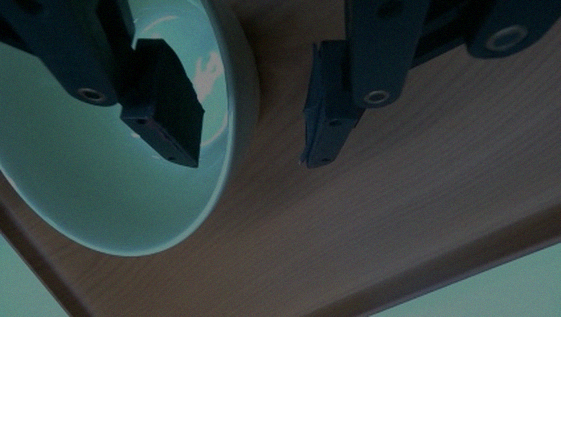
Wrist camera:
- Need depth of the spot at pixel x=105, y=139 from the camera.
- The spot at pixel x=105, y=139 has a depth from the camera of 15.2cm.
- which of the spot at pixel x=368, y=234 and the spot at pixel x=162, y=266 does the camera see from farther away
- Measured from the camera, the farther of the spot at pixel x=368, y=234 and the spot at pixel x=162, y=266 is the spot at pixel x=162, y=266.
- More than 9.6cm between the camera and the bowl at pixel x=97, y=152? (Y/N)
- Y.
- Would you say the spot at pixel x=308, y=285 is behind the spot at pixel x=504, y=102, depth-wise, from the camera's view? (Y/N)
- Y.
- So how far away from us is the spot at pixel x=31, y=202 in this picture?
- The camera is separated from the spot at pixel x=31, y=202 by 12.1cm.
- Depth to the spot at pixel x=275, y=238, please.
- The camera is separated from the spot at pixel x=275, y=238 by 16.6cm.
